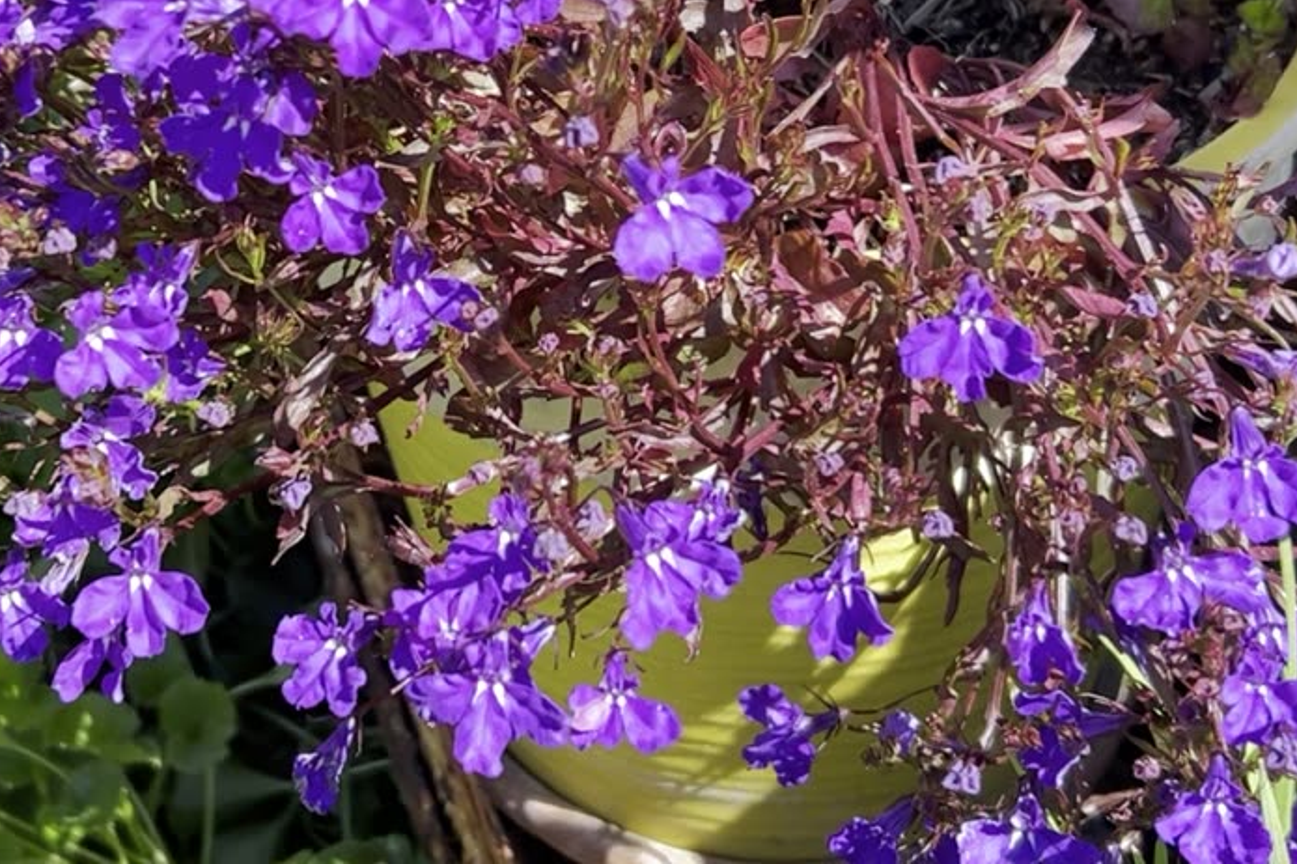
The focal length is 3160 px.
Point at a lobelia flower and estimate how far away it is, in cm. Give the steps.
Location: (676, 564)
Opposite edges: (637, 648), (710, 487)
Size in pixels = sqrt((710 - 637)^2 + (648 - 487)^2) = 177 px
Physical size ≈ 2.3 cm
Depth = focal length * physical size / size in pixels = 3160 * 2.3 / 177 = 41.1 cm
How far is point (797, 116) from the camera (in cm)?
44.6
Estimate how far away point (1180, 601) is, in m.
0.426
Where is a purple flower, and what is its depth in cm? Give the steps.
Location: (1189, 588)
Opposite edges: (1113, 601), (1260, 575)
Size in pixels = sqrt((1260 - 1113)^2 + (601 - 575)^2) = 149 px
Physical size ≈ 2.0 cm
Depth = focal length * physical size / size in pixels = 3160 * 2.0 / 149 = 42.4 cm
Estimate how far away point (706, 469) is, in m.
0.452
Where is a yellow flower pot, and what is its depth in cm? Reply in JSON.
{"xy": [745, 626], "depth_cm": 49.5}
